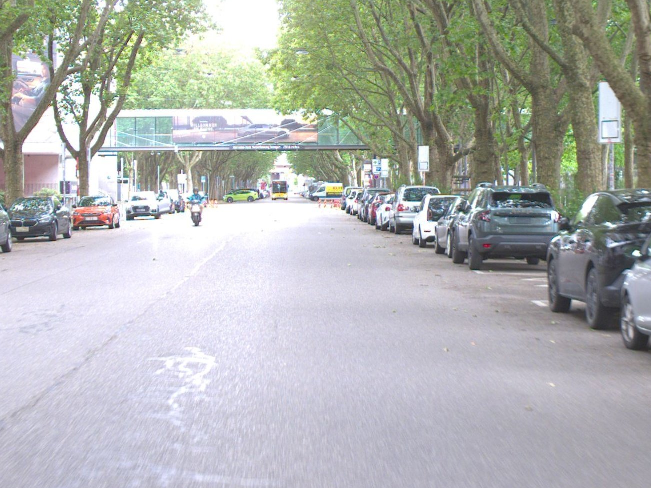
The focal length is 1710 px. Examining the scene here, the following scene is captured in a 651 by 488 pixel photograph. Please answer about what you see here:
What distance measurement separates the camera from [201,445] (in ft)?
34.6

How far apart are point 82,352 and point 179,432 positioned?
5.42 metres

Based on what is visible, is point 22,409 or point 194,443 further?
point 22,409

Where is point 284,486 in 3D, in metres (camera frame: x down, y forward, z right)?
(1.27, 9.10, -0.21)

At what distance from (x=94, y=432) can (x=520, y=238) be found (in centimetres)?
2216

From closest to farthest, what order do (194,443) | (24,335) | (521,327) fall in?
(194,443), (24,335), (521,327)

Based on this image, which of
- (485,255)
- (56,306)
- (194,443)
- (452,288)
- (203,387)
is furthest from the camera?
(485,255)

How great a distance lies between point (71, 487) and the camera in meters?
9.00

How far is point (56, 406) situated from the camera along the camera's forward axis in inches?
484

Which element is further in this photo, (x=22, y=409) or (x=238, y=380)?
(x=238, y=380)

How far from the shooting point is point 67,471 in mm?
9598

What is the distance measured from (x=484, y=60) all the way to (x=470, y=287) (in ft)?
95.1

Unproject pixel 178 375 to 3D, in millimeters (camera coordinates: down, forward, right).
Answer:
(1107, 14579, -1248)

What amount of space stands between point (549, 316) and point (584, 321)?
3.05 feet

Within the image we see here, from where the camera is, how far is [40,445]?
34.4 ft

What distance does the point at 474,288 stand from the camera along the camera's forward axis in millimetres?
27894

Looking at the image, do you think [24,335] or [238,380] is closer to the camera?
[238,380]

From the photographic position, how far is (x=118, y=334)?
60.3 feet

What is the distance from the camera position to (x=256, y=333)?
1897 centimetres

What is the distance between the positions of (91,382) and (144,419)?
230 cm

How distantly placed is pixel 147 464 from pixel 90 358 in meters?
6.20

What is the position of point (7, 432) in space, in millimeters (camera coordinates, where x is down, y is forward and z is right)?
(1199, 10970, -2036)

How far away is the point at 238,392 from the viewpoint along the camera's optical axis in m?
13.4
